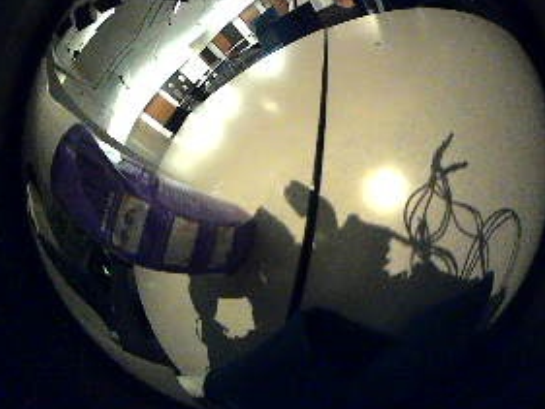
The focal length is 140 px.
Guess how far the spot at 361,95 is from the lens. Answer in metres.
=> It's roughly 0.100m from the lens.
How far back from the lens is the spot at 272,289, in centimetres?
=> 10.9cm, roughly.
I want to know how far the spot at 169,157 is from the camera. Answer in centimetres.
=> It's about 51.6cm away.
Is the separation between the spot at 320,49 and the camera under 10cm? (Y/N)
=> N
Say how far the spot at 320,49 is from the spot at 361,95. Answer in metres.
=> About 0.177m.
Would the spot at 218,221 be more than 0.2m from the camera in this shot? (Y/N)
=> N
